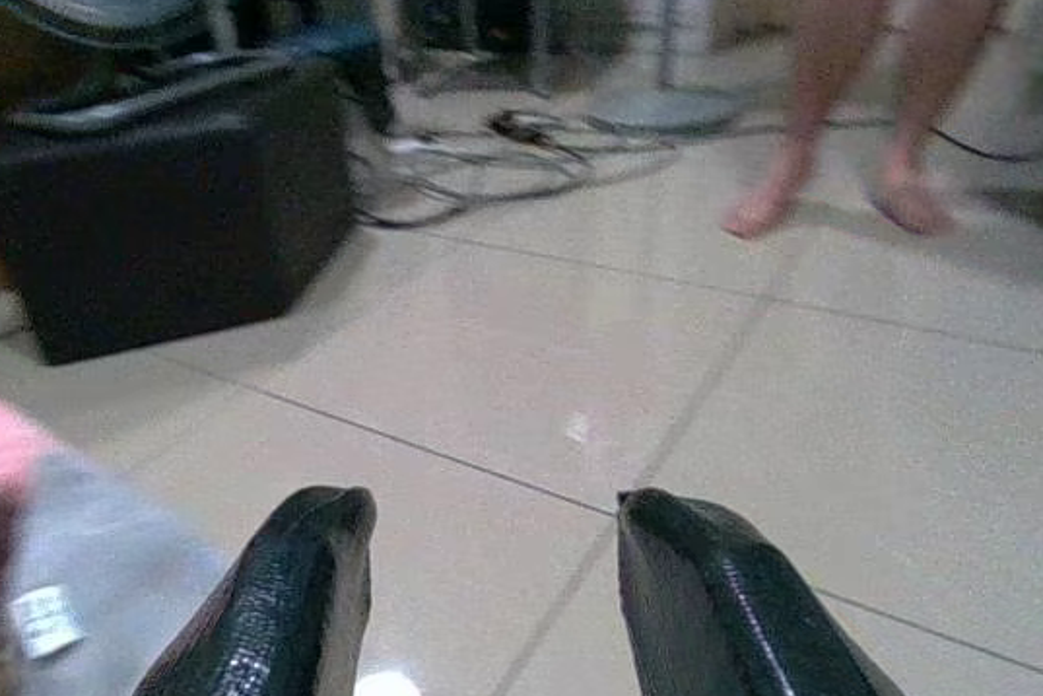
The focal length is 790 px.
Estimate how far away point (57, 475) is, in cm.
36.3
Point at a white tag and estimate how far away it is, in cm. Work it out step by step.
Pixel: (43, 617)
Edges: (17, 632), (71, 610)
Span in pixels = √((71 - 17)² + (632 - 610)²) = 58 px
Actual span ≈ 2.1 cm
Depth = focal length · actual span / span in pixels = 790 · 2.1 / 58 = 28.6 cm
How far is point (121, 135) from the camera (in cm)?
97.2
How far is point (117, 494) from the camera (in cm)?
36.4
